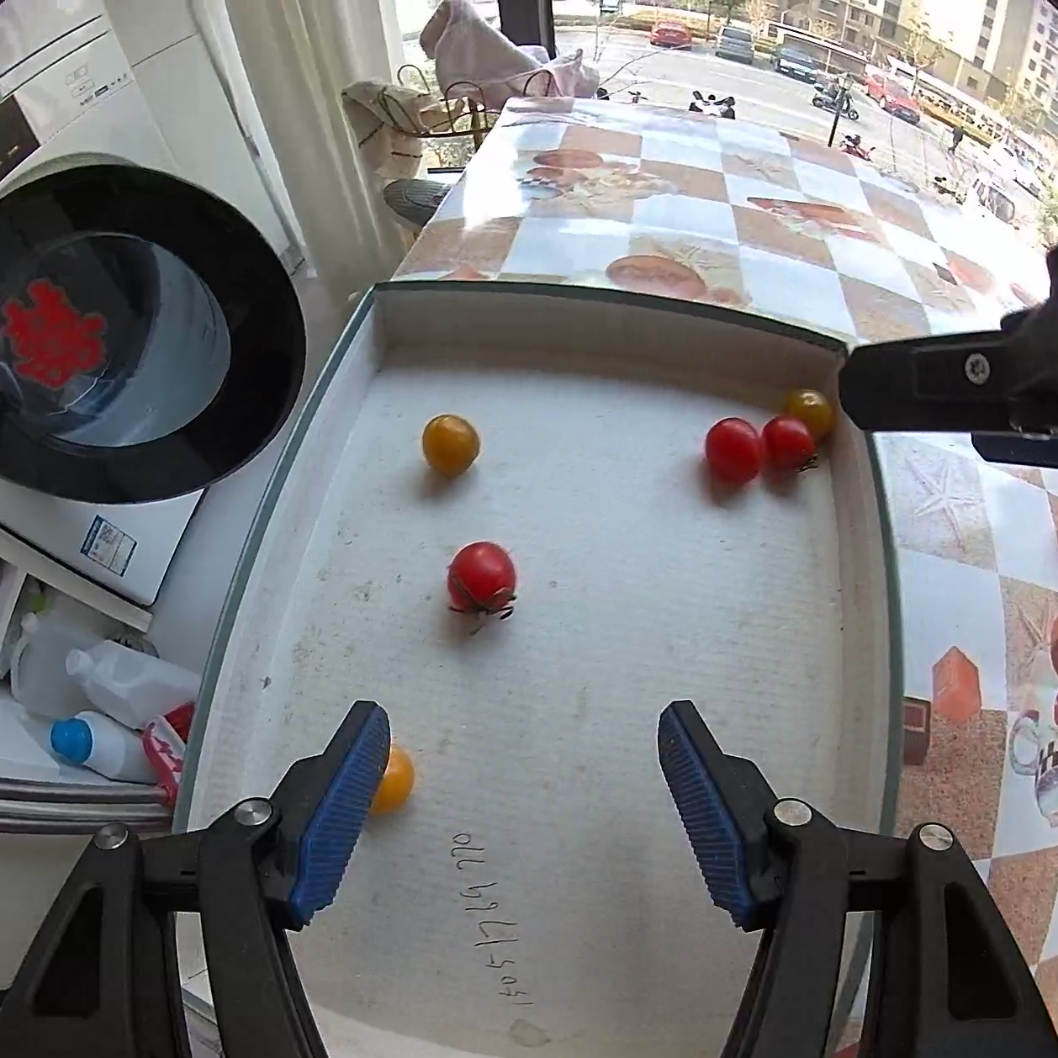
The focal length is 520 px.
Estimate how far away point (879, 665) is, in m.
0.135
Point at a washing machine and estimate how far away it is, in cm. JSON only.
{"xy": [113, 396], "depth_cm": 53.7}
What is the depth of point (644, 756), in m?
0.151
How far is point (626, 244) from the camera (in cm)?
25.0
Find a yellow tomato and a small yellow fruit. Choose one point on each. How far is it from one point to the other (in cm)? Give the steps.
Yellow tomato: at (805, 404), depth ≈ 17.9 cm
Small yellow fruit: at (450, 441), depth ≈ 17.8 cm
Offset across the image ≈ 14.1 cm
Depth offset = 17.9 − 17.8 = 0.1 cm
Total distance = √(offset across the image² + depth offset²) = √(14.1² + 0.1²) = 14.1 cm
